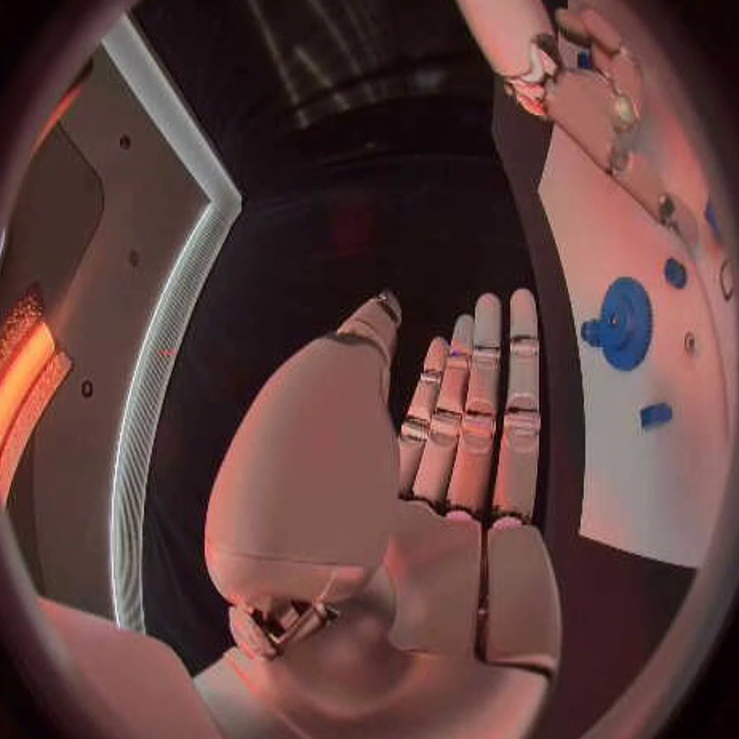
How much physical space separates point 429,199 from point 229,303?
98.8 centimetres

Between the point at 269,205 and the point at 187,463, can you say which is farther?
the point at 269,205

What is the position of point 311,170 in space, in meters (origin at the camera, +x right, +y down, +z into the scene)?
(-0.381, -1.052, 1.163)

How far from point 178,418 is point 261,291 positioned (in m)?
0.626

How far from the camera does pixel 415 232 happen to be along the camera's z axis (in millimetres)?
731

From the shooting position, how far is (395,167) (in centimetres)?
92.7

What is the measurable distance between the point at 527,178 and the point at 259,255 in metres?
1.109

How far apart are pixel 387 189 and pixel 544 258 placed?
2.719ft

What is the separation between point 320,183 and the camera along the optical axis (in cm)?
105.7

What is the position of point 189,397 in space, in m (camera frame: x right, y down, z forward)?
(-0.822, 0.102, 0.778)

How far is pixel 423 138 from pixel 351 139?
0.424 m

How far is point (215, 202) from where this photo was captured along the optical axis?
3.357 feet

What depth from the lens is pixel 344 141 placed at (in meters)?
1.017

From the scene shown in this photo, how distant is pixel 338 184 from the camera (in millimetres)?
998

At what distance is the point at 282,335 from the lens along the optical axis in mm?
739

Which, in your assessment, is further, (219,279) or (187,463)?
(219,279)

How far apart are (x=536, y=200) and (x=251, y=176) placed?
5.480ft

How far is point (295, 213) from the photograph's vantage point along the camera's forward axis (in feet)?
3.304

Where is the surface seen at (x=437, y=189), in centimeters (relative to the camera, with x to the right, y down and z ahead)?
(29.5, -62.4, 78.7)

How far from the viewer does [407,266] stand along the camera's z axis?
68.8 cm

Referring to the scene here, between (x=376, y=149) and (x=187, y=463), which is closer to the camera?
(x=187, y=463)
